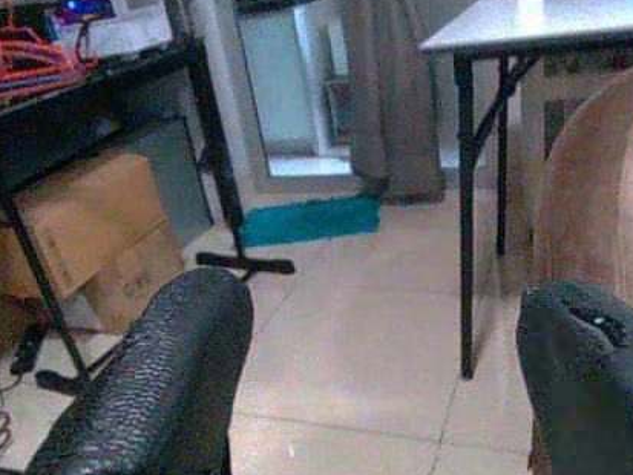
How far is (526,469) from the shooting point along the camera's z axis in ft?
3.45

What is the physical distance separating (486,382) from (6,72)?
1119mm

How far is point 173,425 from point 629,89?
788 millimetres

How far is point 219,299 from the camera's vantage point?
0.09 meters

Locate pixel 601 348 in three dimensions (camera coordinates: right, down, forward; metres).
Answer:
(0.035, 0.014, 0.075)

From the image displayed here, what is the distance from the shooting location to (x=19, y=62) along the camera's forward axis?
1.26 m

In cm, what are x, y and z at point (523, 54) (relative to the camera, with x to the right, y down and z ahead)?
(32.2, -28.5, 97.7)

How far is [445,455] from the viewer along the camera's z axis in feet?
3.65

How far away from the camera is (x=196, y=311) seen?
83mm

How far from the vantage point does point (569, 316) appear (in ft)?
0.27

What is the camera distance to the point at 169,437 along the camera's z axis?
0.06 m

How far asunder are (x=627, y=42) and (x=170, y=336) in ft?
3.31

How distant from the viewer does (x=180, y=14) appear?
175.0 cm

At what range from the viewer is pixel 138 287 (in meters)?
1.68

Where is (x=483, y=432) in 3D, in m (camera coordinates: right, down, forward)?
(0.309, 0.361, 1.141)
